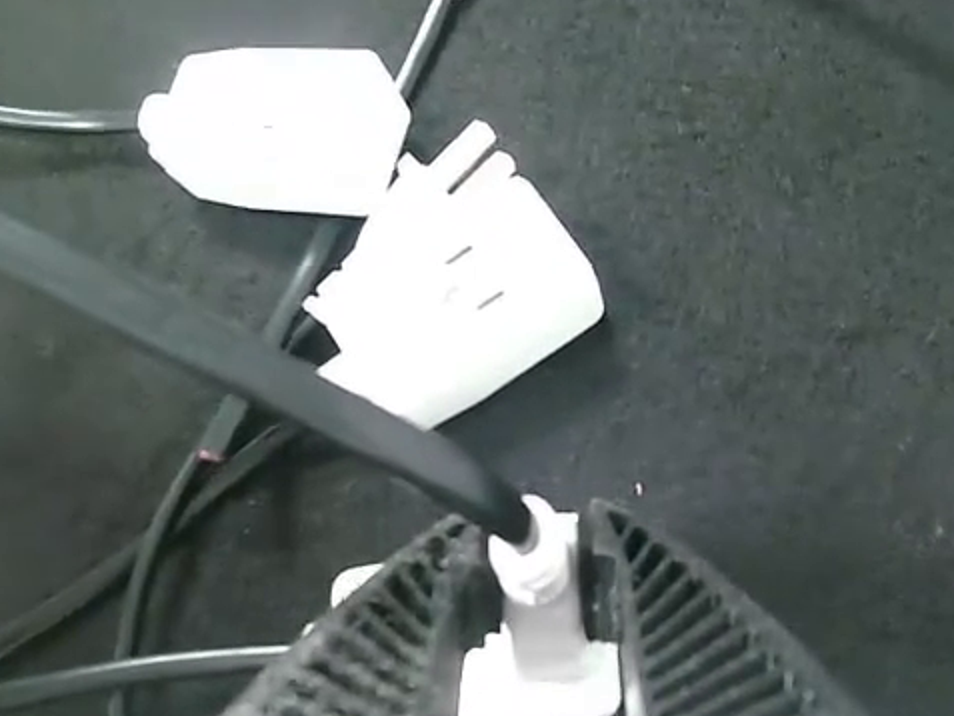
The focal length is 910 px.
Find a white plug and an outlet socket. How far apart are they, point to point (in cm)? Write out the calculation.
White plug: at (541, 637), depth: about 12.8 cm
Outlet socket: at (457, 279), depth: about 17.3 cm
Offset across the image: about 6.0 cm
Depth offset = 17.3 - 12.8 = 4.5 cm
Total distance = sqrt(offset across the image^2 + depth offset^2) = sqrt(6.0^2 + 4.5^2) = 7.5 cm
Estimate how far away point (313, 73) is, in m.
0.188
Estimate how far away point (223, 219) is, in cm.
20.5
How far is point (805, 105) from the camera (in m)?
0.200
